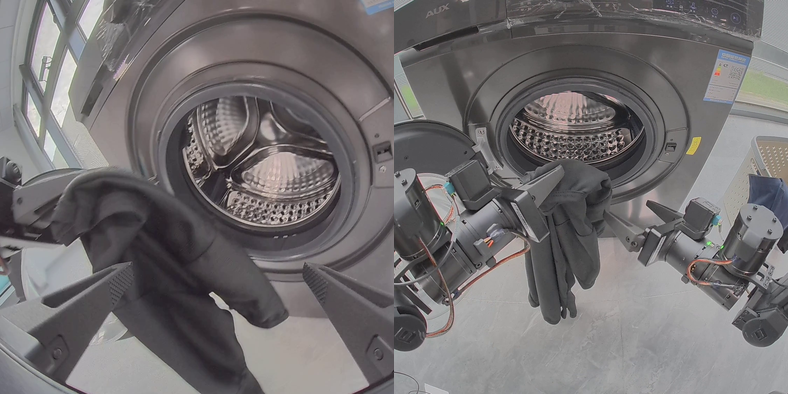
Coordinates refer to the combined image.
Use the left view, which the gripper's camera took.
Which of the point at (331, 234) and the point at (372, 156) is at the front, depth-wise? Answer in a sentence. The closer one is the point at (372, 156).
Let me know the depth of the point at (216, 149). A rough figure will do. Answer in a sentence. That's 616 mm.
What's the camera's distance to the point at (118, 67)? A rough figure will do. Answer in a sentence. It's about 231 mm away.
